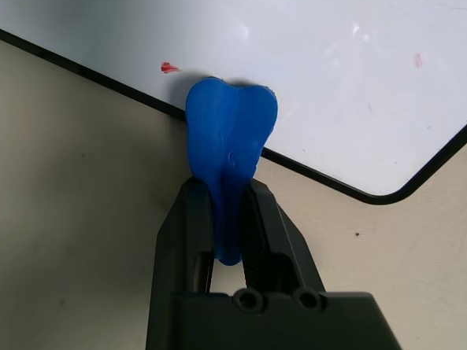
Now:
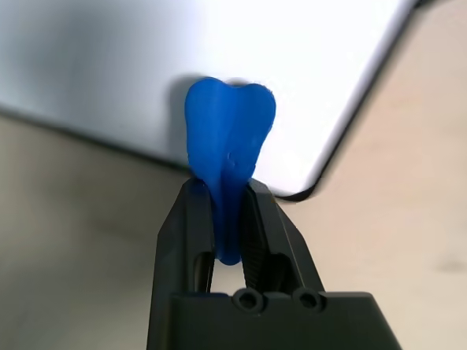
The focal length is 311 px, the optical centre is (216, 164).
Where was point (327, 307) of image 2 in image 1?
on the gripper
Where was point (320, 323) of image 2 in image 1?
on the gripper
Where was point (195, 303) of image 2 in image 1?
on the gripper
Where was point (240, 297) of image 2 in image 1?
on the gripper
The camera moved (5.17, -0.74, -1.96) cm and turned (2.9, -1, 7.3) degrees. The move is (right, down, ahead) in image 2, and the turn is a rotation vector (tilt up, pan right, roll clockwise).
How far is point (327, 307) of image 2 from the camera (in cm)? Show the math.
Match in image 1: it moves with the camera, so can't triangulate
Estimated depth ≈ 6.3 cm
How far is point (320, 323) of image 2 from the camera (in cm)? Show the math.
Match in image 1: it moves with the camera, so can't triangulate
Estimated depth ≈ 6.0 cm
